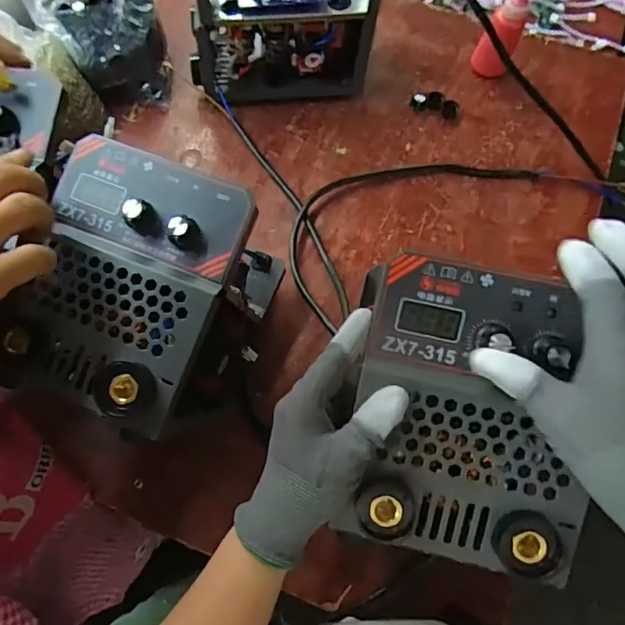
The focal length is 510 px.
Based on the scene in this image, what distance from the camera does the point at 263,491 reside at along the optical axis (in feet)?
1.066

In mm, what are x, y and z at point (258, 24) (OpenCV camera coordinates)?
(-69, -357, 638)

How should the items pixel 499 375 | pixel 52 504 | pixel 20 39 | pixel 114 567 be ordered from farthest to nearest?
pixel 114 567, pixel 20 39, pixel 52 504, pixel 499 375

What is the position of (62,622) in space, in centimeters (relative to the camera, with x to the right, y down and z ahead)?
(-29.2, 36.2, 55.9)

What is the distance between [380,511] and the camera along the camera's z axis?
32.7 cm

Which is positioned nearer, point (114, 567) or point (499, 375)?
point (499, 375)

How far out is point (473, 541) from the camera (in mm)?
334

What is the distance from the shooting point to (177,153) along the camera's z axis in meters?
0.688

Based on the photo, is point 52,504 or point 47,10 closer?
point 52,504

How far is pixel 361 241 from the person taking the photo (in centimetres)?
64.0

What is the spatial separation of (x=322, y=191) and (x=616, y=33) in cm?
62.4

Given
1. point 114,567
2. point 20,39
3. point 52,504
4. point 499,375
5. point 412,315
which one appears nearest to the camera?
point 499,375

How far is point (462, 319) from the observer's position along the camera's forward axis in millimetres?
340

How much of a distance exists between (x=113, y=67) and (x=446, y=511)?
0.646 metres

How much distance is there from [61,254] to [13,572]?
30.6cm

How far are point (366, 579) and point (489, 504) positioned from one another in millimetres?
214

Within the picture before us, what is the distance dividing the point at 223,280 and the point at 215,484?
282 millimetres

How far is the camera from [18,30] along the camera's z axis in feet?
1.818

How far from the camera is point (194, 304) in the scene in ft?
1.141

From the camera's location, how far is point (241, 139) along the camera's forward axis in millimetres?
675

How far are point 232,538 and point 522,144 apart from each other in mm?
626

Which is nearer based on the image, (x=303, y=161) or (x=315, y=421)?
(x=315, y=421)

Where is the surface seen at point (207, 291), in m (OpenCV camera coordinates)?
(-0.074, -0.014, 0.347)
